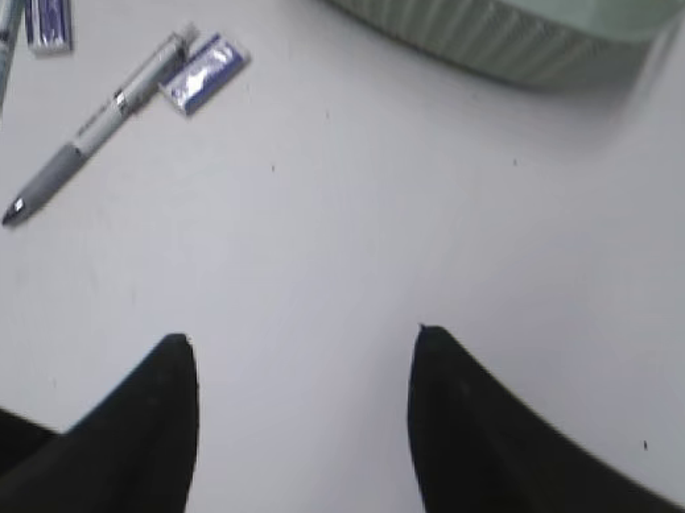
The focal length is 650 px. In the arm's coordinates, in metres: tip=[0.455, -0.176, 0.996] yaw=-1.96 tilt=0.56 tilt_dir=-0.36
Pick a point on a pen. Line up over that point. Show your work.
Pen: at (172, 53)
Spot straight below the gripper: (309, 353)
Error right in the image ≈ -0.070 m
Error up in the image ≈ 0.156 m
Image right, in the arm's axes = (cos(yaw), sin(yaw)) = (cos(-1.96), sin(-1.96)) = (-0.379, -0.925)
Image up, in the arm's axes = (-sin(yaw), cos(yaw)) = (0.925, -0.379)
Move = error right × image right + error up × image up = -0.070 × (-0.379, -0.925) + 0.156 × (0.925, -0.379) = (0.171, 0.006) m
Target = tip + move = (0.455, -0.176) + (0.171, 0.006) = (0.626, -0.170) m
Distance to move = √(0.171² + 0.006²) = 0.171 m
Lined up to begin with (within 0.02 m)? 0.171 ≥ 0.02, so no
